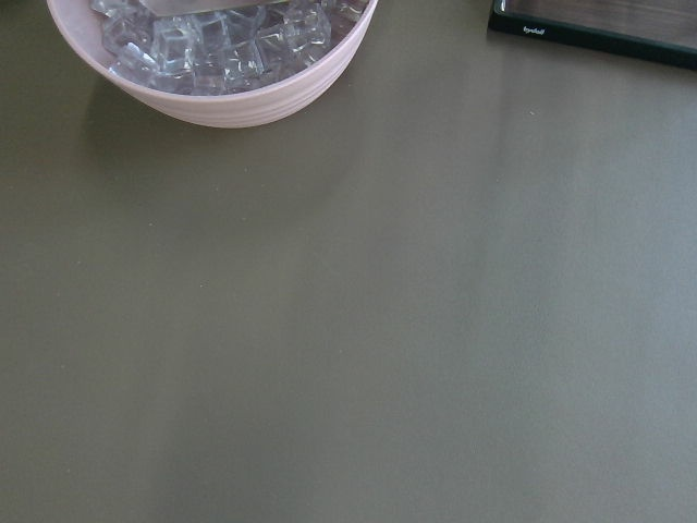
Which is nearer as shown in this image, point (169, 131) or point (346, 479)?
point (346, 479)

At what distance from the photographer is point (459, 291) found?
0.340 metres

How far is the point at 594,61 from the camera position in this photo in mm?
380

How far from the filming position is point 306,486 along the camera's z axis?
31.2 cm

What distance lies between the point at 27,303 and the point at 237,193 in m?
0.158

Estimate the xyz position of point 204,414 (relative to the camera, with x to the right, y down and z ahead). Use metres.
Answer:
(-0.093, 0.099, 0.322)

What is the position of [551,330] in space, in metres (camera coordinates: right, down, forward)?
(0.134, 0.047, 0.334)

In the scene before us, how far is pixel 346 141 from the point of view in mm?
364

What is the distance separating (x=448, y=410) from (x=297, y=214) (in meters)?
0.165

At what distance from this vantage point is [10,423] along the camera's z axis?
1.049 ft

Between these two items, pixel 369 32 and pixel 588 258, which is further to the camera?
pixel 369 32

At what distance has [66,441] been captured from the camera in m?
0.318

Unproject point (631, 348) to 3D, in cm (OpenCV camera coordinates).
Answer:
(18.6, 5.8, 33.2)

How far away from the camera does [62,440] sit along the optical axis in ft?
1.042

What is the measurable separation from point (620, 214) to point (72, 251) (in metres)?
0.381

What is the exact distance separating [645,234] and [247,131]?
11.42 inches

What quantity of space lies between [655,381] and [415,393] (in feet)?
0.514

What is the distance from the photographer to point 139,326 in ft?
1.095

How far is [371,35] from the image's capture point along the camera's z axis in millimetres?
385

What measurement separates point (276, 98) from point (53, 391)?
23.4 cm

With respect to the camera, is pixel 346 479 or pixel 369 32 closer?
pixel 346 479
